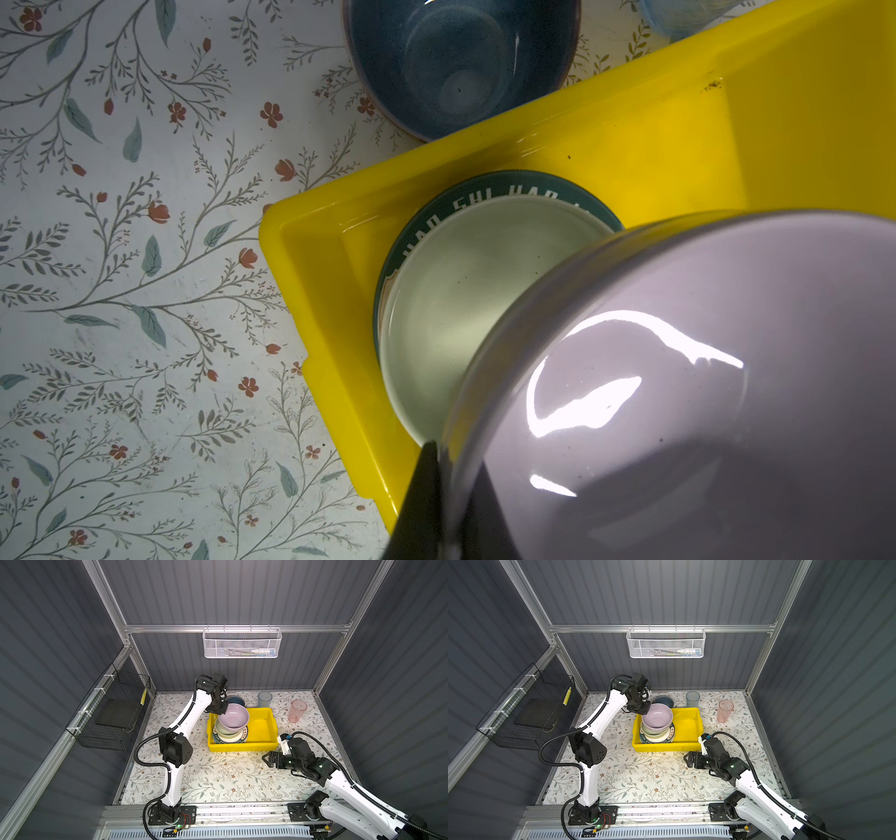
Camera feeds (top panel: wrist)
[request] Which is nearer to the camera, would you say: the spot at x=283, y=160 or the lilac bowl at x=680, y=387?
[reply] lilac bowl at x=680, y=387
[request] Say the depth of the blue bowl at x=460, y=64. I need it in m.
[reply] 0.246
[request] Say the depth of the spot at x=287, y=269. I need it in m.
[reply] 0.170
